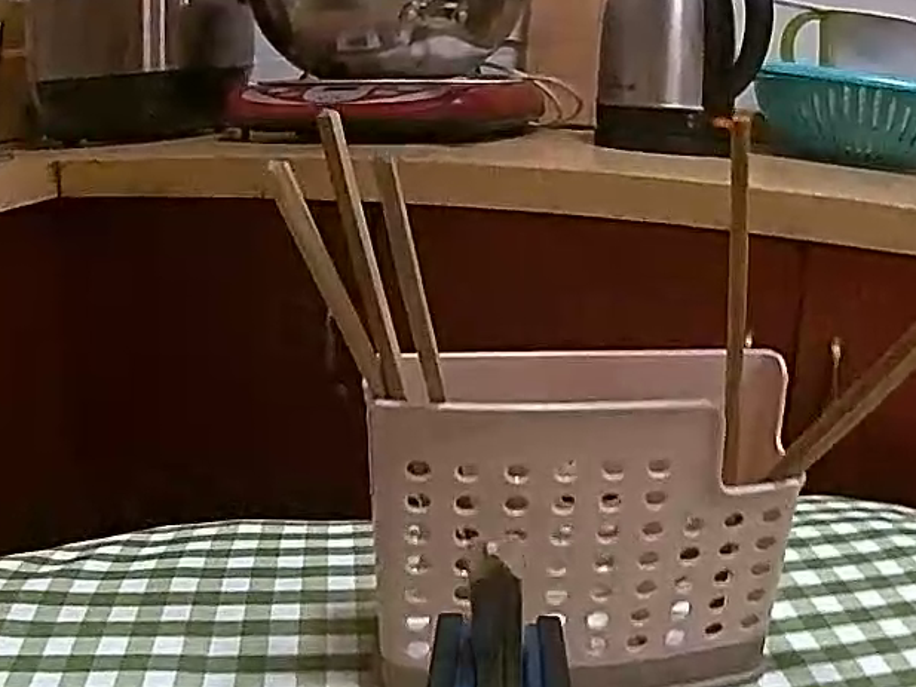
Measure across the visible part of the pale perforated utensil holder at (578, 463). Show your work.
True size ≈ 17.7 cm
Edges: (373, 528), (788, 522)
Size in pixels = √((788 - 373)² + (528 - 522)²) = 415 px
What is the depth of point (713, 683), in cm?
40.7
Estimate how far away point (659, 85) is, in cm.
87.0
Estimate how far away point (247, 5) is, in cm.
102.0
